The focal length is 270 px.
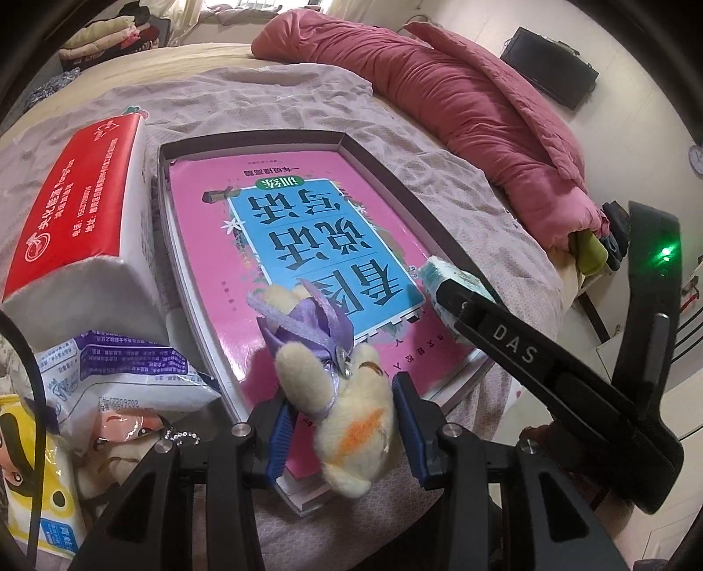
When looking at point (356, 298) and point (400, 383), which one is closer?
point (400, 383)

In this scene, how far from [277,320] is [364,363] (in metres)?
0.042

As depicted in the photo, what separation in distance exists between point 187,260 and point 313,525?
18.7 centimetres

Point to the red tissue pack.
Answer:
(75, 207)

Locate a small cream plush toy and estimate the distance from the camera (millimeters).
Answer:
(352, 422), 88 millimeters

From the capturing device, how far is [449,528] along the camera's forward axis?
4.0 cm

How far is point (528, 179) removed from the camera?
0.388 meters

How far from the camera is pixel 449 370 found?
190 mm

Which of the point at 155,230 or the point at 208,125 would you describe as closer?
the point at 155,230

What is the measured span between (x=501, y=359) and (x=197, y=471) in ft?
0.368

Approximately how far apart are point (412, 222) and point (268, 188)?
0.481 ft

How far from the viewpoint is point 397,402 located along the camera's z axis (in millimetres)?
98

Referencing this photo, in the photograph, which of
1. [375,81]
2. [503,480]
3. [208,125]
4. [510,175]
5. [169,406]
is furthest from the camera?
[375,81]

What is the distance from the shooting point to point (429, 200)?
316 millimetres

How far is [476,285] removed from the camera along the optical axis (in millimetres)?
190

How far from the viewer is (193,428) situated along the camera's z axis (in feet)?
0.368

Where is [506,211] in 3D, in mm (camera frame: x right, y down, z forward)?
(268, -161, 380)

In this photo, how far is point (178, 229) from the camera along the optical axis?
17.2 cm

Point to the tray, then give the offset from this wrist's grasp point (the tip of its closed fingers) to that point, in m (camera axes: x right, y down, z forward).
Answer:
[382,176], offset (0.039, -0.179, 0.142)

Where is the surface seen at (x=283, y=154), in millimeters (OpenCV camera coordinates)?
(-72, -170, 261)
